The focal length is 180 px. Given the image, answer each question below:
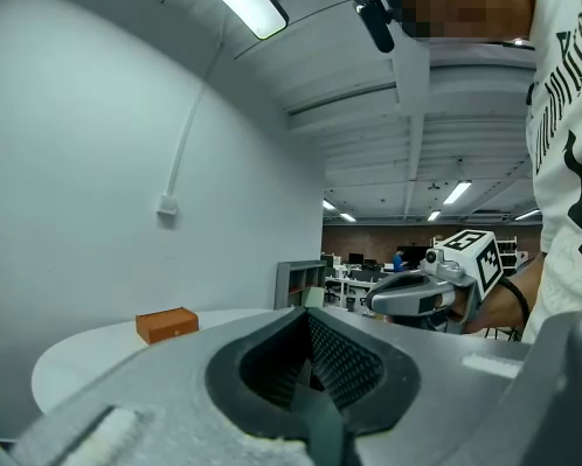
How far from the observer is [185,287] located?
932 millimetres

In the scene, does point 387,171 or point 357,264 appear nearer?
point 387,171

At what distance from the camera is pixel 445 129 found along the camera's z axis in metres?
1.453

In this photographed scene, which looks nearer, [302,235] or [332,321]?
[332,321]

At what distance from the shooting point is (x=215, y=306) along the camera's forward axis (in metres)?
1.103

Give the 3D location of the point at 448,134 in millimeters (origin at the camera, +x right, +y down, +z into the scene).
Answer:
(1936, -1206, 1526)

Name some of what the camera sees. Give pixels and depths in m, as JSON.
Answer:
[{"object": "box", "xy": [167, 325], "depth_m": 0.628}]

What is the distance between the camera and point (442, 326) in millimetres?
180

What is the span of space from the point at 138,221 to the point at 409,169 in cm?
317.1

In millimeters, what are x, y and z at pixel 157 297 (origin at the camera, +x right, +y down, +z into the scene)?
(-708, 344, 795)

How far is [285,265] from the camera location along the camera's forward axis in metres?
1.628

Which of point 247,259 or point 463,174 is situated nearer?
point 247,259

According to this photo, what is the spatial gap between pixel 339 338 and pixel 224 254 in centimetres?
119.3

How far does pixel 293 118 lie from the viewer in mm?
1722

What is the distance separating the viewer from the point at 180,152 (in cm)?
86.1

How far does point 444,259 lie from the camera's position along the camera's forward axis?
0.206m

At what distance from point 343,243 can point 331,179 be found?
8.149 feet

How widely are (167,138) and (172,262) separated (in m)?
0.677
